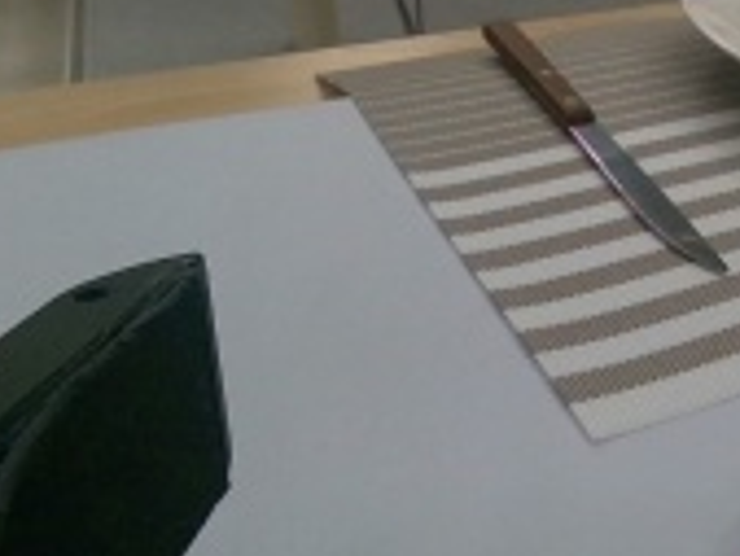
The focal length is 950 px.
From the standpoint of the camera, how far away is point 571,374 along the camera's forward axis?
268mm

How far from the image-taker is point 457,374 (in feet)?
0.899

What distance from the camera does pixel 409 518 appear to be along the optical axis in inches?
9.25

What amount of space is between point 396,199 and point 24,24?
221.7 centimetres

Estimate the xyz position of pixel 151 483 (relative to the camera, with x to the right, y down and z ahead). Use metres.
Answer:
(-0.017, 0.017, 0.083)

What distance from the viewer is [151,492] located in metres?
0.083

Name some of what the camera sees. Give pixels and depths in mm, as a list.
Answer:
- knife (606, 142): 368 mm

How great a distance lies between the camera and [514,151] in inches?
14.71

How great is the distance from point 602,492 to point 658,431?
0.089ft

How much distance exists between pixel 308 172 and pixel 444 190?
0.053 meters

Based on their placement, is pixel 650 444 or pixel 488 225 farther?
pixel 488 225

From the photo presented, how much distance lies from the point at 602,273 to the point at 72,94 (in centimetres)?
29.4

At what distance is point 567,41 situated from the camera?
46.2cm

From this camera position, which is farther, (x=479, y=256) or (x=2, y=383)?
(x=479, y=256)

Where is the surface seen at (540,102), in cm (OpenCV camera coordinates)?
(7.4, -7.5, 40.4)

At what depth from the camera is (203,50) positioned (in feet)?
7.126

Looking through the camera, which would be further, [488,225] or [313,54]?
[313,54]

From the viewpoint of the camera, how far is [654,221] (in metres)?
0.323
